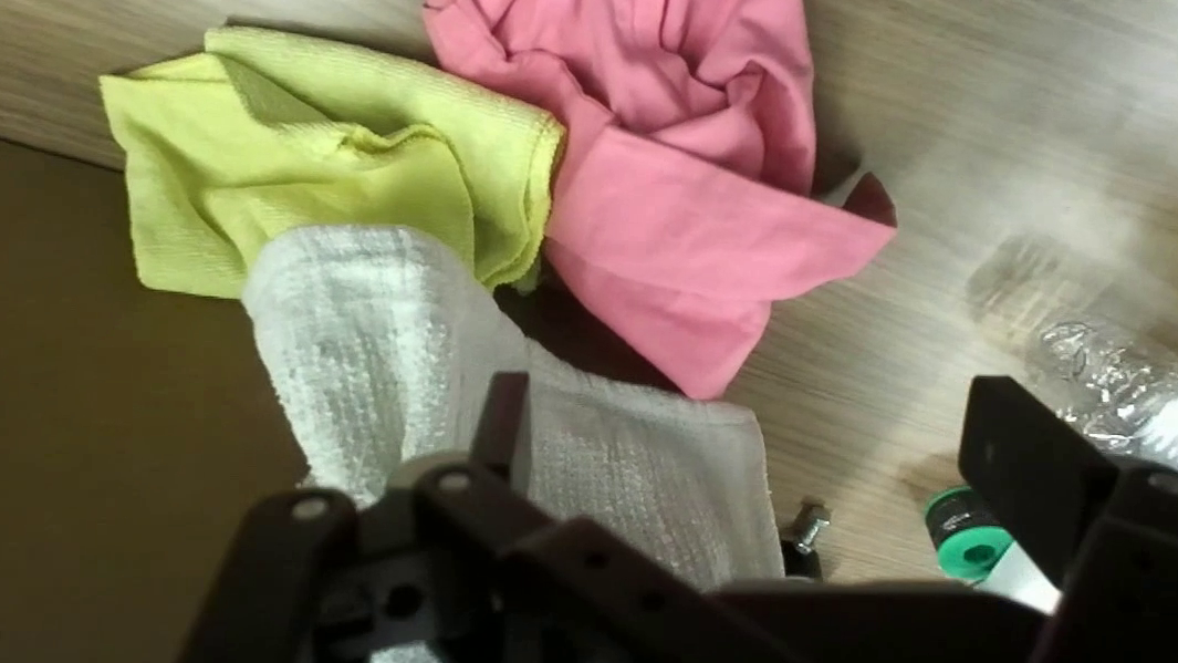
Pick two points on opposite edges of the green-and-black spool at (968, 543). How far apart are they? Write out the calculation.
Physical span ≈ 5.8 cm
Edge pixels: (932, 497), (991, 573)
Span in the image = √((991 − 932)² + (573 − 497)²) = 96 px
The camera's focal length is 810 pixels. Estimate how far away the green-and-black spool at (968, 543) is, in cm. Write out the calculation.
Depth = focal length × physical span ÷ span in the image = 810 × 5.8 ÷ 96 = 48.9 cm
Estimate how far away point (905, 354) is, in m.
0.448
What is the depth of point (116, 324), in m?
0.319
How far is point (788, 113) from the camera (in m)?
0.320
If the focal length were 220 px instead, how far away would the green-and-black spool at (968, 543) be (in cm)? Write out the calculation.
Depth = focal length × physical span ÷ span in the image = 220 × 5.8 ÷ 96 = 13.3 cm
